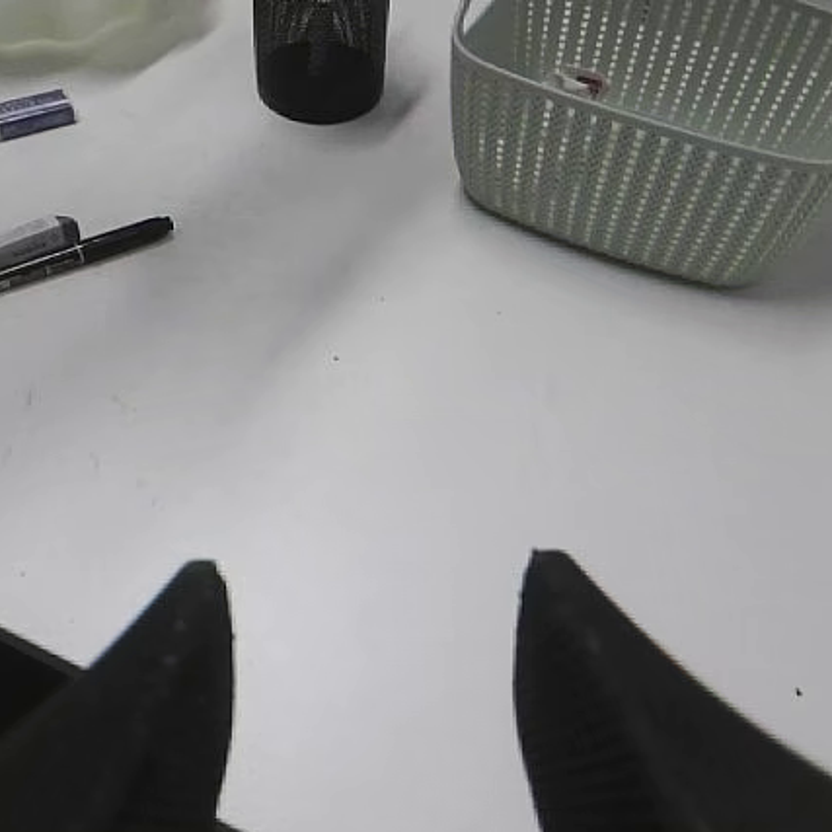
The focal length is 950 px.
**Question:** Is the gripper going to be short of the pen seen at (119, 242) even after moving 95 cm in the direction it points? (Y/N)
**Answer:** N

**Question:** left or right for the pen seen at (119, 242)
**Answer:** left

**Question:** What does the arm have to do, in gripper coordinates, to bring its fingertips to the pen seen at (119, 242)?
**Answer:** left: 12.4 cm / down: 4.0 cm / forward: 38.3 cm

